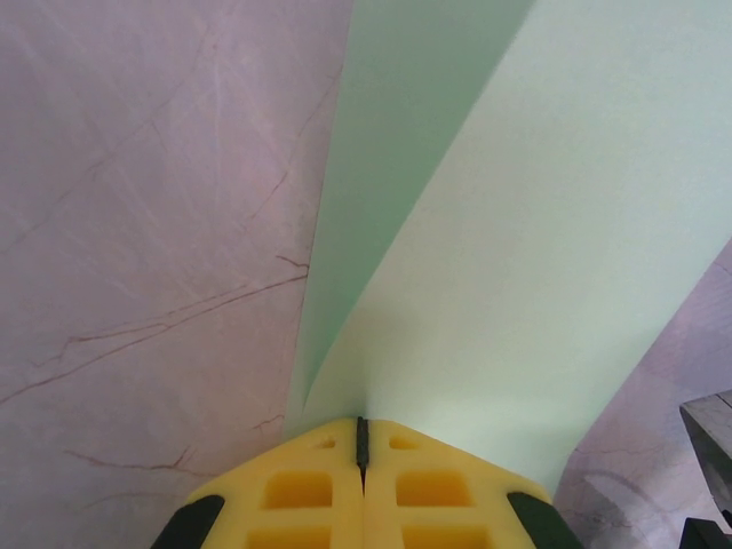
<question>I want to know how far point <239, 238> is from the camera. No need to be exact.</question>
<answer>about 3in</answer>
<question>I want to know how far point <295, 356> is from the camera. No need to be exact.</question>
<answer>about 3in</answer>
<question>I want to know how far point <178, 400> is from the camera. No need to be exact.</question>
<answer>about 3in</answer>
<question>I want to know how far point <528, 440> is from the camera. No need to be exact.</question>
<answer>about 5in</answer>
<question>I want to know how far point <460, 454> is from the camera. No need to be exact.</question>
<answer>about 3in</answer>
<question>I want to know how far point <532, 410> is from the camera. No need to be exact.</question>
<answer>about 5in</answer>
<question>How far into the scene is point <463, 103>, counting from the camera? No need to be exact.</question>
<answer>about 3in</answer>
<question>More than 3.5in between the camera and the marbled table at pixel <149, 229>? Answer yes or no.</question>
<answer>no</answer>
